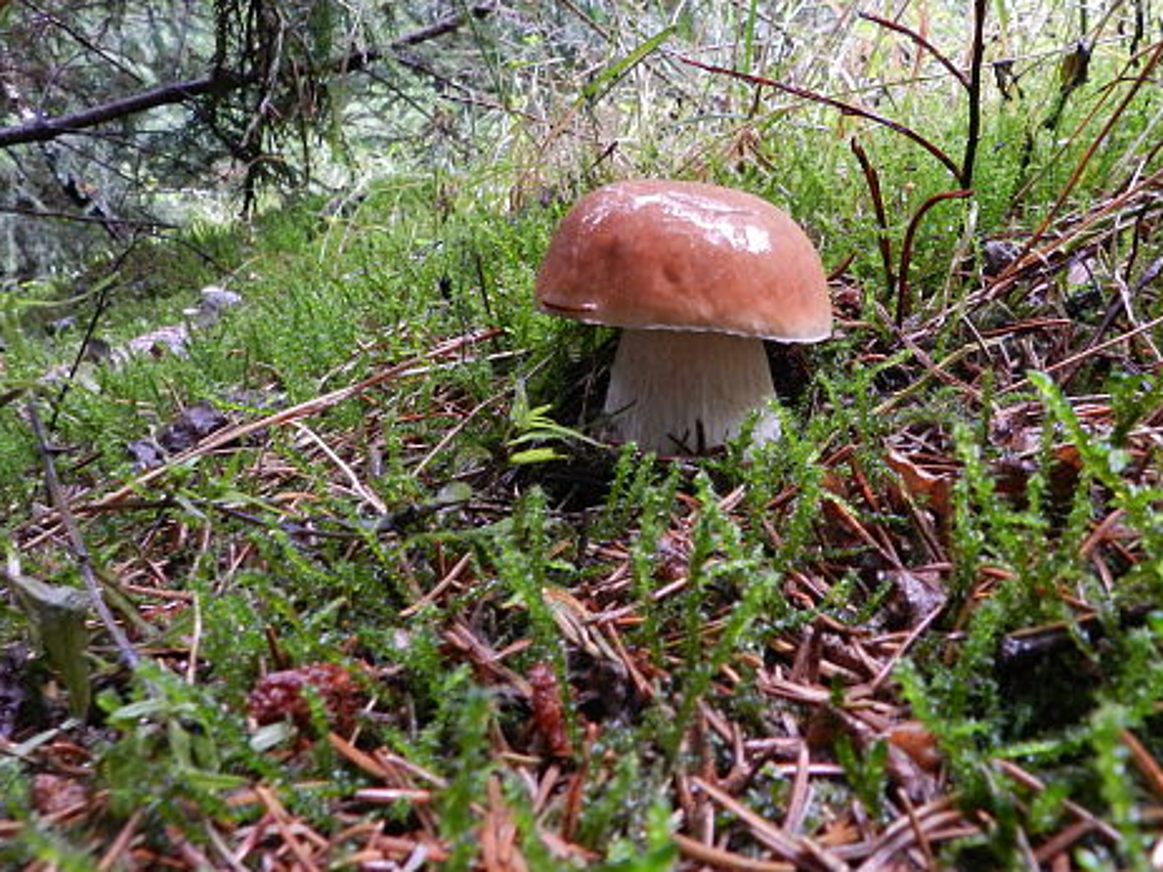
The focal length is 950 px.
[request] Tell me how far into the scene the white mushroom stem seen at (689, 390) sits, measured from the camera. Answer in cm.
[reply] ~30.4 cm
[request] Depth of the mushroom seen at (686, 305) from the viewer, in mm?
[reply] ~266 mm
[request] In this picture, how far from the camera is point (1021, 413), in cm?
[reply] ~27.2 cm
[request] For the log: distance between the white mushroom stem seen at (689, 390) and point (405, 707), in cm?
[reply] ~13.2 cm
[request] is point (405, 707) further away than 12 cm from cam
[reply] yes
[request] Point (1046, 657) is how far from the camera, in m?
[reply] ~0.193 m
